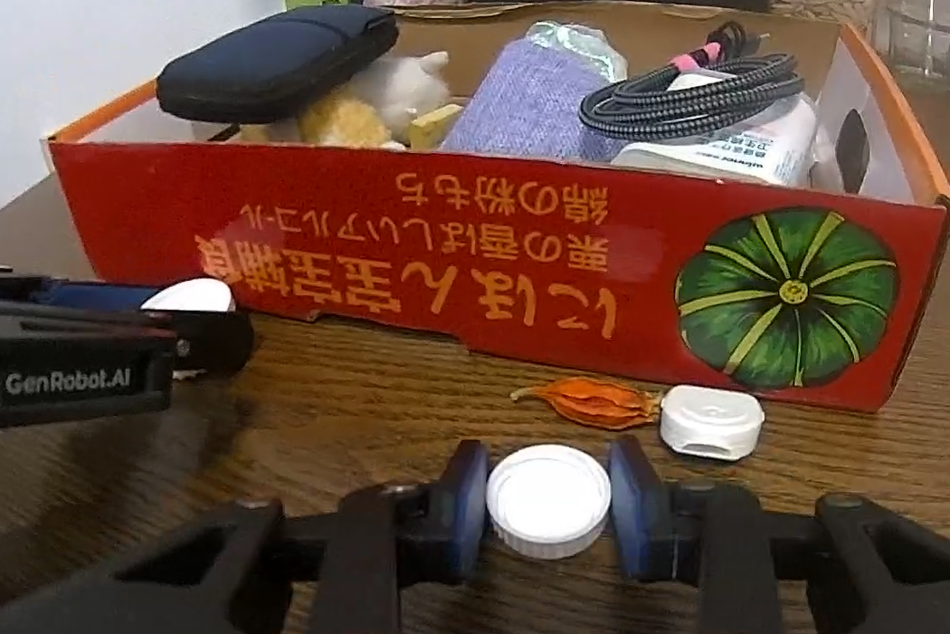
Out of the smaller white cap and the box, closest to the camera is the smaller white cap.
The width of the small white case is 3 centimeters.
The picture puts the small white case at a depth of 17 centimeters.
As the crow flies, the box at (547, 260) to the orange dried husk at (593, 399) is 4 centimeters.
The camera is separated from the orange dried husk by 19 centimeters.
